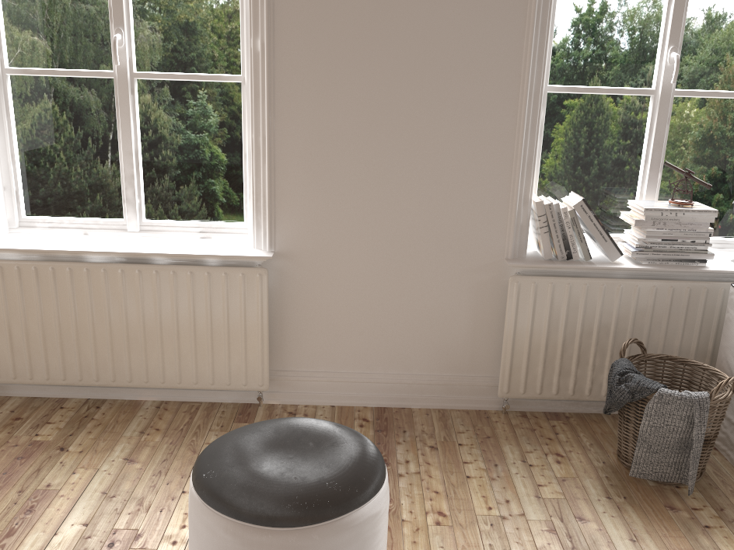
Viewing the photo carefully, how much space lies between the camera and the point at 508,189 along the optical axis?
2698mm

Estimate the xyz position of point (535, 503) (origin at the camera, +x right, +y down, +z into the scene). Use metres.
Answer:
(0.56, 0.77, 2.30)

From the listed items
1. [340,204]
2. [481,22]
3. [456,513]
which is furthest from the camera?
[340,204]

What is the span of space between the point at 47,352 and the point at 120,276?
1.52 ft

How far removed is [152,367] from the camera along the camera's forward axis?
2.83 metres

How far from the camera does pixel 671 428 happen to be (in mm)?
2332

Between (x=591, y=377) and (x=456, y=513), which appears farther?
(x=591, y=377)

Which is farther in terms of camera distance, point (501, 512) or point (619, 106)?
point (619, 106)

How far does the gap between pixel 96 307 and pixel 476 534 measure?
1.69 meters

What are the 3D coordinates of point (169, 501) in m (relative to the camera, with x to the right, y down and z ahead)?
(-0.65, 0.74, 2.25)

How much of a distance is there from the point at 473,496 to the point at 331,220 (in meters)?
1.16

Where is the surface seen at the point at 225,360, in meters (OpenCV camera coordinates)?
(-0.58, 0.35, 2.81)

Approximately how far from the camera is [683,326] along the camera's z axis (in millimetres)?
2771

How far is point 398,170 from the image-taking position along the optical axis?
2678mm

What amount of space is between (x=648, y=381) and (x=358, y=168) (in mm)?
1300

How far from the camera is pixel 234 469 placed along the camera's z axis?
65.8 inches

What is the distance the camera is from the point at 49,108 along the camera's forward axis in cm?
281

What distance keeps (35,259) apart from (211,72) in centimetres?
103

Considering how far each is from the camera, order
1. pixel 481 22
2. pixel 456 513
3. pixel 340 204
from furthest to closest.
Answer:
pixel 340 204 > pixel 481 22 > pixel 456 513

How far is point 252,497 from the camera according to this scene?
1581mm

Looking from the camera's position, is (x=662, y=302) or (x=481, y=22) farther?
(x=662, y=302)

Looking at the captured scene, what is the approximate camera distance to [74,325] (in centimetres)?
277

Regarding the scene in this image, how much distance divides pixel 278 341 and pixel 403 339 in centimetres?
52
